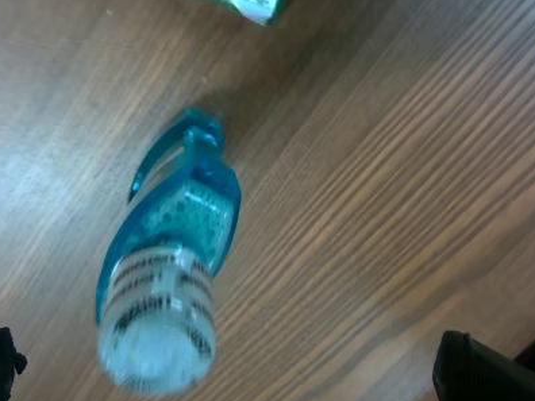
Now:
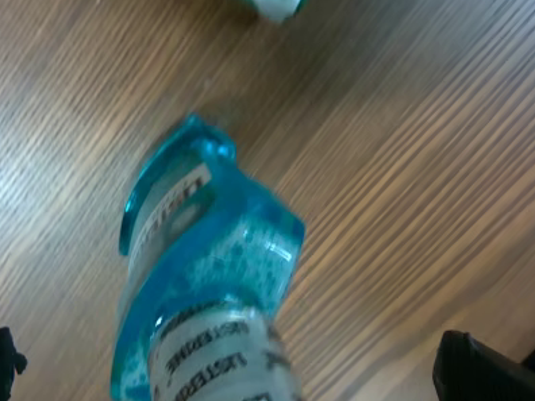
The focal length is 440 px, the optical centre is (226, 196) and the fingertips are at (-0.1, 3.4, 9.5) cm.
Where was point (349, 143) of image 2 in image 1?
[336, 131]
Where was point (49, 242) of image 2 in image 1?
[73, 217]
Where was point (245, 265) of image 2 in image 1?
[187, 218]
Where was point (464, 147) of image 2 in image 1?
[452, 135]
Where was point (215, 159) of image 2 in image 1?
[192, 142]
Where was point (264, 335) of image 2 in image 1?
[188, 264]
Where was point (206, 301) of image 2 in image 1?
[153, 242]
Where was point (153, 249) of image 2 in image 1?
[130, 210]
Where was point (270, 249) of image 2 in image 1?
[208, 206]
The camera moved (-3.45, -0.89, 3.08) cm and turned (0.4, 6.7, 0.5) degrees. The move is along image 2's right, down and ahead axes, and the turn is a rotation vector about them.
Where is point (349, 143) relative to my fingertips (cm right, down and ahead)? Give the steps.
In image 1: (336, 131)
Lens distortion: small
Without the rotation = (336, 131) rotated by (-0.4, -6.7, -0.5) degrees = (282, 135)
Parallax in x = 282 - 349 = -67 px
Pixels from centre = 282 - 226 = 56 px
Depth = (focal length * move right - pixels from centre * move ahead) / parallax = (440 * (-3.45) - 56 * 3.08) / (-67) = (-1518 - 172.48) / (-67) = -1690.48 / (-67) = 25.2 cm
Right of the camera = (x - centre x) * depth / focal length = (349 - 226) * 25.2 / 440 = 7.0 cm
Down from the camera = (y - centre y) * depth / focal length = (143 - 196) * 25.2 / 440 = -3.0 cm
Offset = (right, down, depth) - fingertips = (7.0, -3.0, 25.2) - (-0.1, 3.4, 9.5) = (7.1, -6.4, 15.7) cm
Between the fingers? no
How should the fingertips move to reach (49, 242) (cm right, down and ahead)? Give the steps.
In image 1: (73, 217)
Lens distortion: small
Without the rotation = (73, 217) rotated by (-0.4, -6.7, -0.5) degrees = (13, 223)
Parallax in x = 13 - 49 = -36 px
Pixels from centre = 13 - 226 = -213 px
Depth = (focal length * move right - pixels from centre * move ahead) / parallax = (440 * (-3.45) - (-213) * 3.08) / (-36) = (-1518 - (-656.04)) / (-36) = -861.96 / (-36) = 23.9 cm
Right of the camera = (x - centre x) * depth / focal length = (49 - 226) * 23.9 / 440 = -9.6 cm
Down from the camera = (y - centre y) * depth / focal length = (242 - 196) * 23.9 / 440 = 2.5 cm
Offset = (right, down, depth) - fingertips = (-9.6, 2.5, 23.9) - (-0.1, 3.4, 9.5) = (-9.5, -0.9, 14.4) cm
Between the fingers? no
